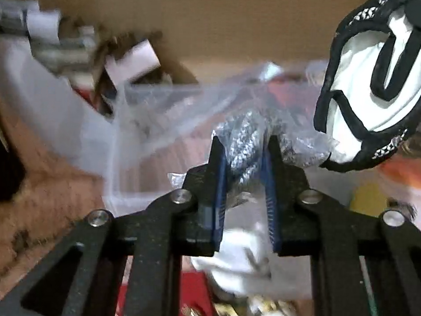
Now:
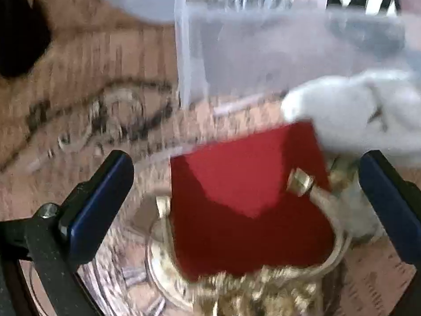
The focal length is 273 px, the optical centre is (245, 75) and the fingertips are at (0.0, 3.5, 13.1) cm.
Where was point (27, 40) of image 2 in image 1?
[6, 178]
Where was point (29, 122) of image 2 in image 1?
[15, 246]
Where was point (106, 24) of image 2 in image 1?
[66, 173]
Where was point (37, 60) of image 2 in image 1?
[14, 193]
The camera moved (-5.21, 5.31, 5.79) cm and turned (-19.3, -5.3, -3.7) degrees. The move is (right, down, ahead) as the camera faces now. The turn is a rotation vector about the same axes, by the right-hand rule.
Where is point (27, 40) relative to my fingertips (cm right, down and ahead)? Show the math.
Match in image 1: (6, 178)
Lens distortion: too large to triangulate
Depth ≈ 18.7 cm
Right of the camera ≈ -19.7 cm
Down from the camera ≈ -3.2 cm
From the fingertips = (right, down, depth) - fingertips = (-19.7, -3.2, 18.7) - (0.0, 3.5, 13.1) = (-19.7, -6.7, 5.6) cm
If I closed now, would that point be between the fingertips? no
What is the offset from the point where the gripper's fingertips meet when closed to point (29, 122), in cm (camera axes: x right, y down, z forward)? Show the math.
Match in image 1: (15, 246)
Lens distortion: too large to triangulate
Depth ≈ 15.1 cm
Right of the camera ≈ -15.8 cm
Down from the camera ≈ 3.5 cm
From the fingertips = (right, down, depth) - fingertips = (-15.8, 3.5, 15.1) - (0.0, 3.5, 13.1) = (-15.8, 0.0, 2.0) cm
If I closed now, would that point be between the fingertips? no
